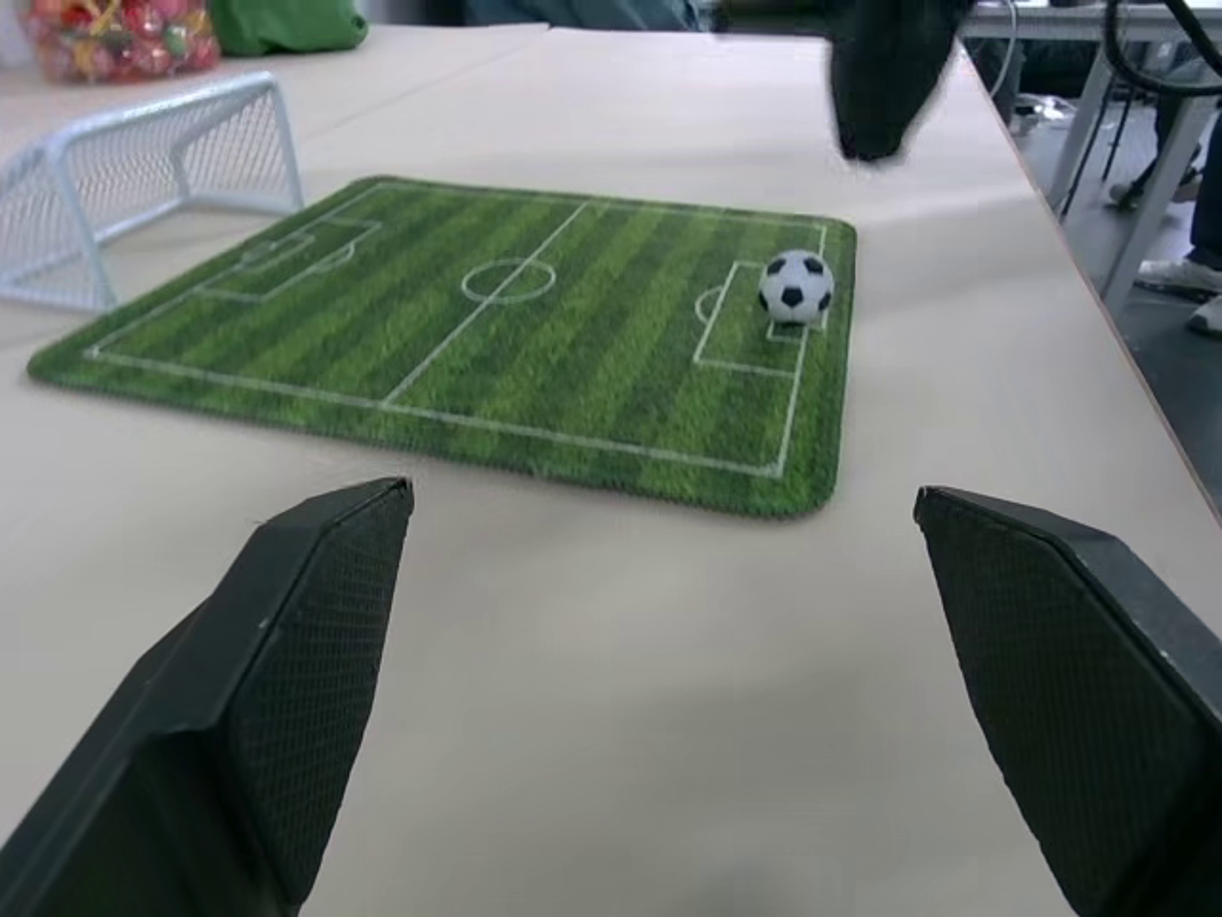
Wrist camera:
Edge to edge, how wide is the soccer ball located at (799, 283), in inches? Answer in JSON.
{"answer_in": 0.9}
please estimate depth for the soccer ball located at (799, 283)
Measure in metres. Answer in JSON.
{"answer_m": 0.227}
